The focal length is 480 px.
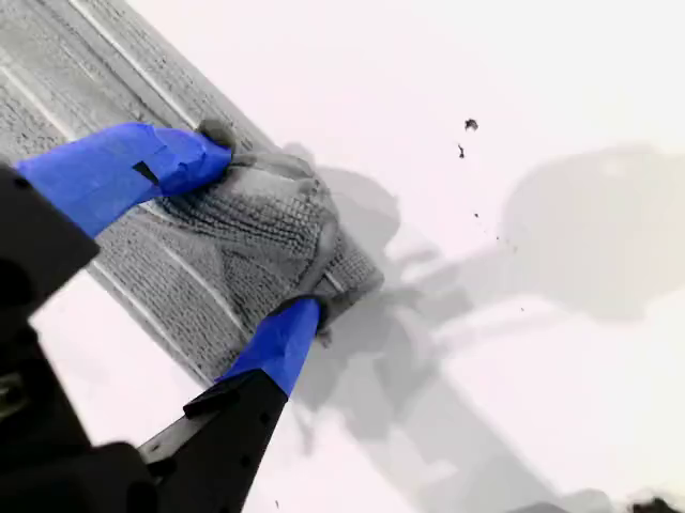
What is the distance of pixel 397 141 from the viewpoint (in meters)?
0.142

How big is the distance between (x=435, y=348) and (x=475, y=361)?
14mm

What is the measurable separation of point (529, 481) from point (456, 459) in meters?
0.025

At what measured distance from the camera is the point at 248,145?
149mm

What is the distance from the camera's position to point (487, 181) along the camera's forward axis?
14.0 cm

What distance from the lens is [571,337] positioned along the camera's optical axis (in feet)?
0.486

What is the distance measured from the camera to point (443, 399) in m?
0.166

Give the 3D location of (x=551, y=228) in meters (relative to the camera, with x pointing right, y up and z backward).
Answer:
(0.060, 0.008, -0.141)

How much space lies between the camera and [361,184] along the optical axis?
0.148 metres

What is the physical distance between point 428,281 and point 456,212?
0.079ft

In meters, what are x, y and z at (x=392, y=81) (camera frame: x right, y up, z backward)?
(0.013, 0.049, -0.137)

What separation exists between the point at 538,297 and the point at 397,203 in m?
0.051

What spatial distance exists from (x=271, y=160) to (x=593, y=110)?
0.296 feet

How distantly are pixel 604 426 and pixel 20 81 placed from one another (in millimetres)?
219

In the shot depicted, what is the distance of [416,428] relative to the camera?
0.565 ft

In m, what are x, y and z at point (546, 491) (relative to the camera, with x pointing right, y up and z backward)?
(0.068, -0.080, -0.164)

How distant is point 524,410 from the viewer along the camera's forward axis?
159 millimetres

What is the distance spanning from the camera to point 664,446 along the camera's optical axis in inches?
5.86
